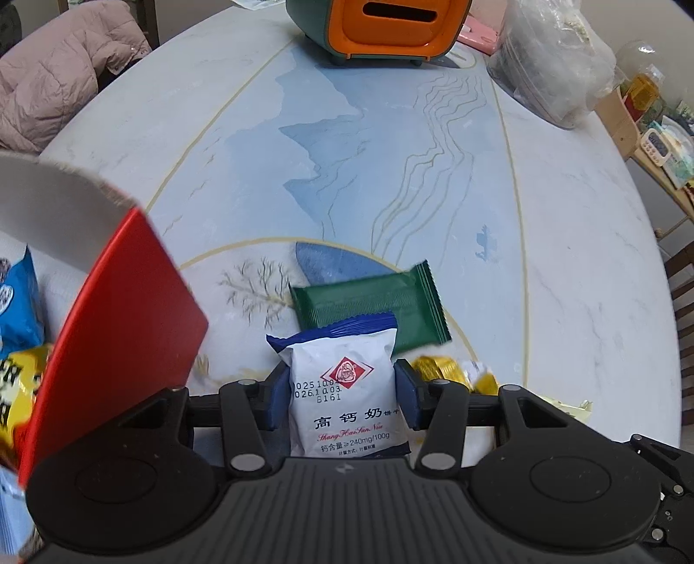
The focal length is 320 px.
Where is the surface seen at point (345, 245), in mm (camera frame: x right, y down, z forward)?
(1, -28, 210)

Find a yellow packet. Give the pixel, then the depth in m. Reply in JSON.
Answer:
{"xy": [438, 369], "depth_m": 0.156}

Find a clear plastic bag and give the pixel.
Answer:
[551, 57]

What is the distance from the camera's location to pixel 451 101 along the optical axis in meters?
0.320

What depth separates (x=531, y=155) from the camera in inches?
12.15

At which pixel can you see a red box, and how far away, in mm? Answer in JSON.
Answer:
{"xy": [116, 326], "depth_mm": 82}

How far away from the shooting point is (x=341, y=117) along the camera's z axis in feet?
0.876

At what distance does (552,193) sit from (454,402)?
310 mm

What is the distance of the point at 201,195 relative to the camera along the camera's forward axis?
0.680ft

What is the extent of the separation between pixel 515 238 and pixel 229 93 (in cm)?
29.7

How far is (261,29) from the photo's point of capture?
1.112ft

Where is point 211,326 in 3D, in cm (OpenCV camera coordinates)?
(-7.5, 2.1, 17.3)

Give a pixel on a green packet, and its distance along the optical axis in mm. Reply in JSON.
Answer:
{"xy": [372, 303], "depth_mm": 185}

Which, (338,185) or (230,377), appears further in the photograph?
(338,185)

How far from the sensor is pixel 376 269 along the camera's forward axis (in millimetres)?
207

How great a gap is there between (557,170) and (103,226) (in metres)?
0.427

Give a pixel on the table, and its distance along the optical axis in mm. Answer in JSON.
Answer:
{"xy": [390, 173], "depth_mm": 246}

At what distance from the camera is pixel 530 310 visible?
0.217 metres

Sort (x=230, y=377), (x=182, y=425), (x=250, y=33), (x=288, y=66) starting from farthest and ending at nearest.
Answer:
(x=250, y=33) > (x=288, y=66) > (x=230, y=377) > (x=182, y=425)

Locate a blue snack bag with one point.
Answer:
[17, 303]

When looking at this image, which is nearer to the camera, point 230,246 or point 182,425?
point 182,425

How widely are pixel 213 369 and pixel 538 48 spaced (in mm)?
521

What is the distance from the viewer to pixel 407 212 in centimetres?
23.2
